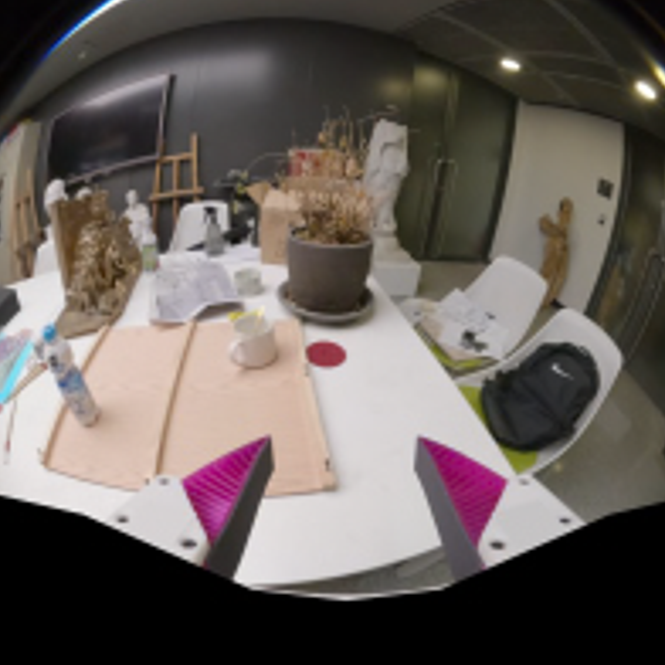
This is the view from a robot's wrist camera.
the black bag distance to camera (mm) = 778
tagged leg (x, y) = Not in view
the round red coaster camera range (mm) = 658
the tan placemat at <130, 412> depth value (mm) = 449
